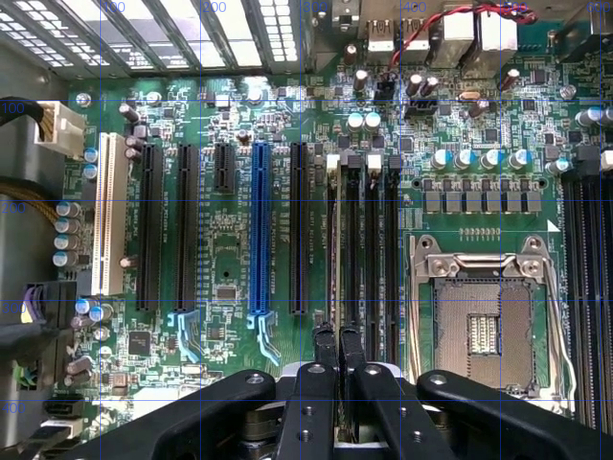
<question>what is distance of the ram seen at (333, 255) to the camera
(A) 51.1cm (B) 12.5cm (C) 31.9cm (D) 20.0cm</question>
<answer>D</answer>
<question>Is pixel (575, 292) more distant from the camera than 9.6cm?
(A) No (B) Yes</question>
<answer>B</answer>
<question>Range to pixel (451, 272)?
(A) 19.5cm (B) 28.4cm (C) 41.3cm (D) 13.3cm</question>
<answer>A</answer>
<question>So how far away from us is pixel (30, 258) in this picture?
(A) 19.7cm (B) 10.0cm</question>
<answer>A</answer>
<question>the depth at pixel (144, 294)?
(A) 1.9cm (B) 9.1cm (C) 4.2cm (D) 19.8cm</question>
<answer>D</answer>
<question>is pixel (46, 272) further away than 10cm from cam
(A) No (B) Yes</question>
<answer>B</answer>
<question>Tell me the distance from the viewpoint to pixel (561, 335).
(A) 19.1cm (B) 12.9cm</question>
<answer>A</answer>
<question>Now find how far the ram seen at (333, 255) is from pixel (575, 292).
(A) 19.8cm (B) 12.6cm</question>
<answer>B</answer>
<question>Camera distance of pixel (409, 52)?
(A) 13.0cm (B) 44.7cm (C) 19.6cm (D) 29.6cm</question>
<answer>C</answer>
